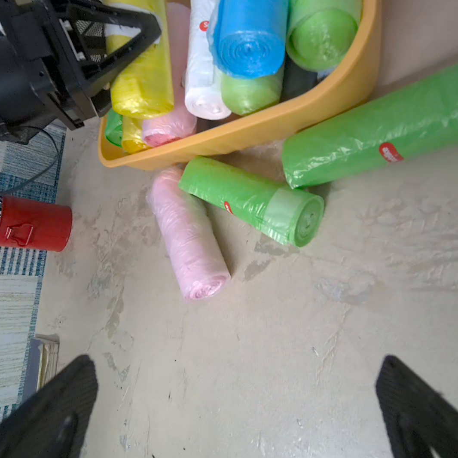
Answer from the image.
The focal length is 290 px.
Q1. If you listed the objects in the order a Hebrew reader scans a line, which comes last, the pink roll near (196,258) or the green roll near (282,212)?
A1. The pink roll

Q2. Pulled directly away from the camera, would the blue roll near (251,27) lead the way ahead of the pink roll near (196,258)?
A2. No

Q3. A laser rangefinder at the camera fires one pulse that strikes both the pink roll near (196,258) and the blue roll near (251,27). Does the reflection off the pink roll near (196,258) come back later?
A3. Yes

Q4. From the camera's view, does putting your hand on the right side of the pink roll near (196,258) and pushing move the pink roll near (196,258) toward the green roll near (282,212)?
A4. No

